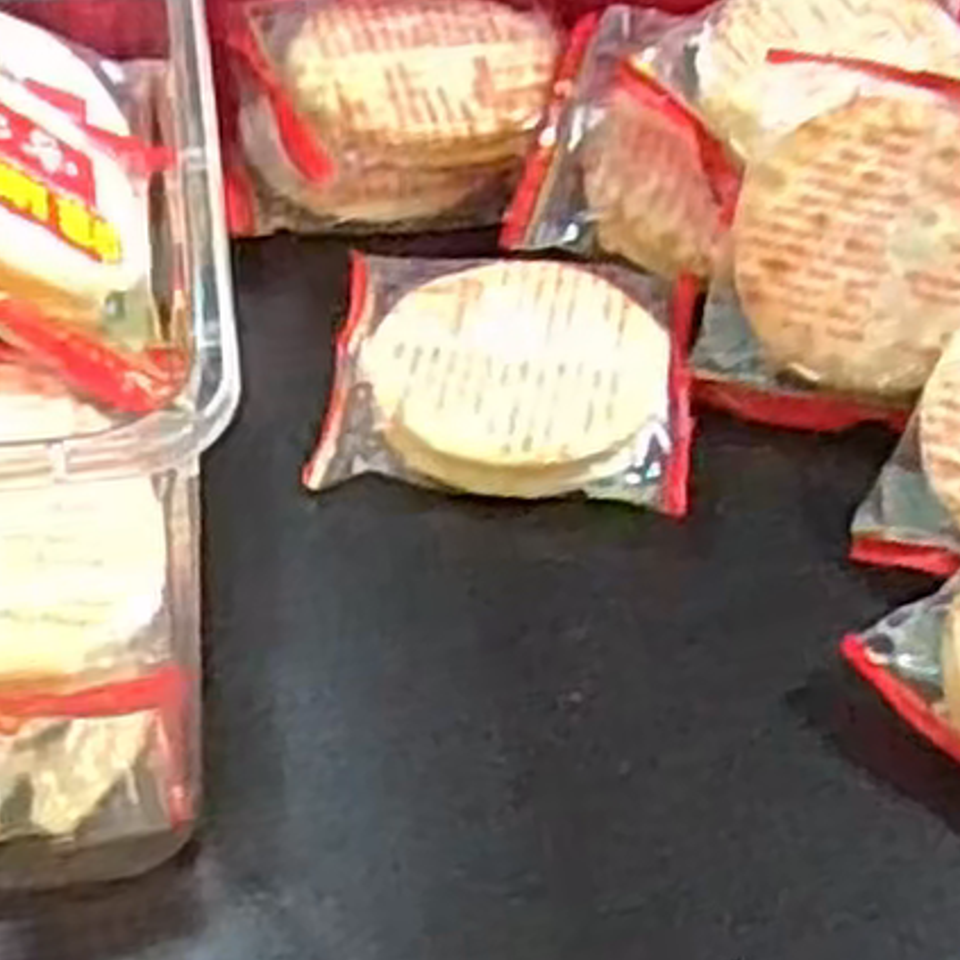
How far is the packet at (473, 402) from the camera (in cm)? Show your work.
Endpoints: (333, 372), (689, 394)
Actual size ≈ 9.6 cm
Size in the image = √((689 − 333)² + (394 − 372)²) = 357 px
Focal length ≈ 1700 px
Depth = focal length × actual size ÷ size in the image = 1700 × 9.6 ÷ 357 = 45.7 cm
